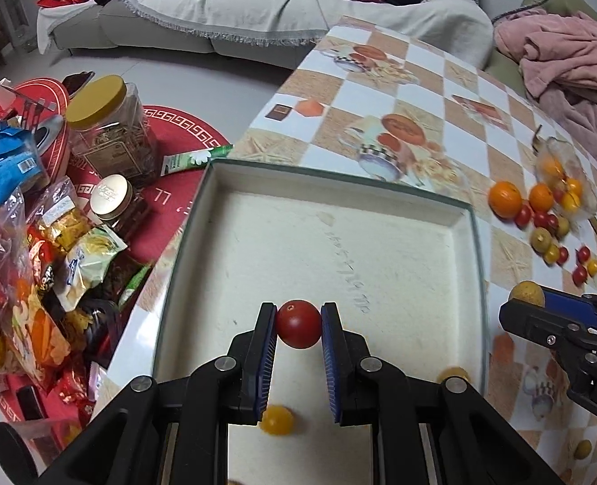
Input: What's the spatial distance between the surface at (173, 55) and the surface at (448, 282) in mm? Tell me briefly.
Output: About 1675 millimetres, straight-line.
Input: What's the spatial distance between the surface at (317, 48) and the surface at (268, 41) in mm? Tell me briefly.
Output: About 613 millimetres, straight-line.
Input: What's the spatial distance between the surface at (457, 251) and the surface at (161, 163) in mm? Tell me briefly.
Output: About 481 millimetres, straight-line.
